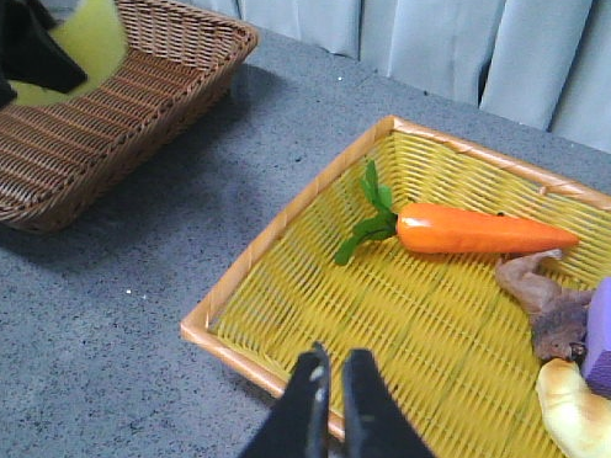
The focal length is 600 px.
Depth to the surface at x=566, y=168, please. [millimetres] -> Its depth is about 597 mm.
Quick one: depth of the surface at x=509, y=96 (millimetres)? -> Depth: 635 mm.
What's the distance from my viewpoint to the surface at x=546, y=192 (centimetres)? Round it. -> Close to 48 cm.
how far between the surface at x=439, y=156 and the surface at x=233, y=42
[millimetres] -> Best guess: 274 mm.
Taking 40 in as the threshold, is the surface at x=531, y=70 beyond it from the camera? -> no
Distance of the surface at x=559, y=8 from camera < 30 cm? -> no
